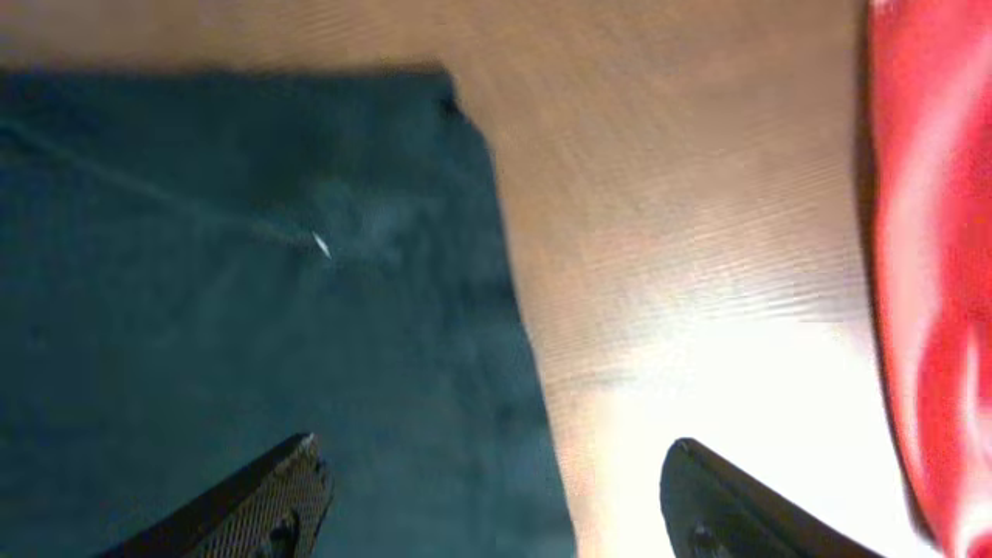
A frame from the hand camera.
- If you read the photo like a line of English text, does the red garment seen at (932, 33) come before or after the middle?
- After
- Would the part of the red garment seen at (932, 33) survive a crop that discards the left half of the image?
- Yes
